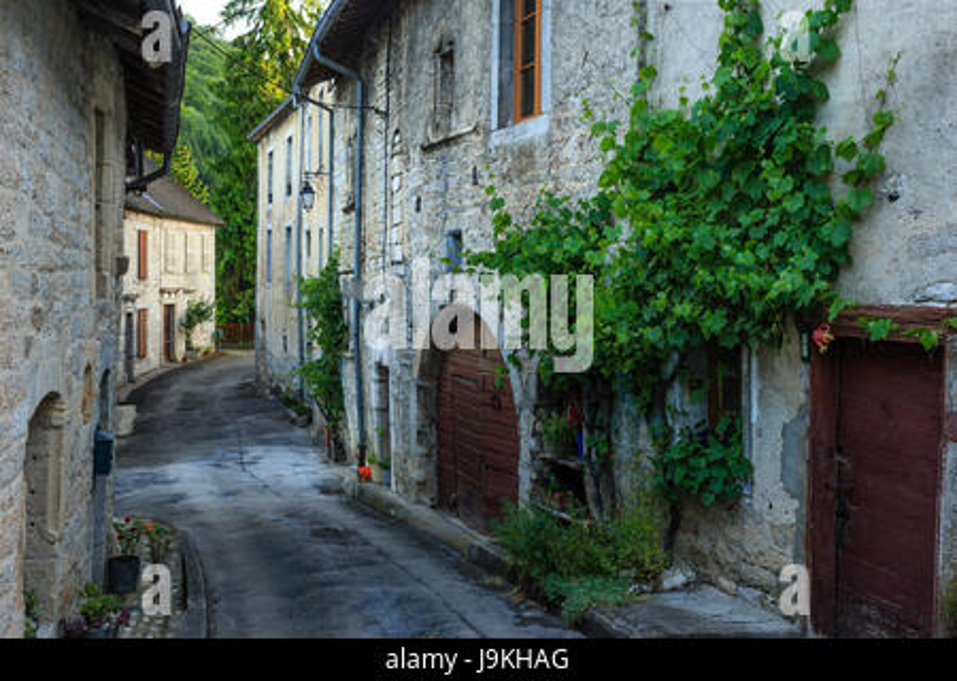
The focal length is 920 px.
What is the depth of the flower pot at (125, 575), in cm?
705.9
